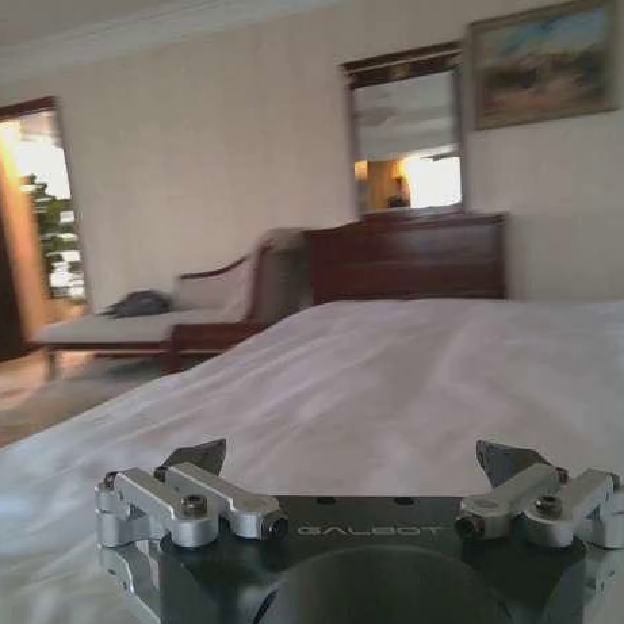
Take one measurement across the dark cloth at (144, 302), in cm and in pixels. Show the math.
Real size ≈ 44.7 cm
Edges: (109, 306), (170, 300)
Size in pixels = √((170 − 109)² + (306 − 300)²) = 61 px
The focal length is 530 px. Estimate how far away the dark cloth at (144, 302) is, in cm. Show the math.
Distance = focal length × real size ÷ size in pixels = 530 × 44.7 ÷ 61 = 388.4 cm
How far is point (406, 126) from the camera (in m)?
3.28
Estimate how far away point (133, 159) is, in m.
3.98
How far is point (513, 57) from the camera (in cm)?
305.0
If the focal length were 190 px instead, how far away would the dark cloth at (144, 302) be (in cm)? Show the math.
Distance = focal length × real size ÷ size in pixels = 190 × 44.7 ÷ 61 = 139.2 cm
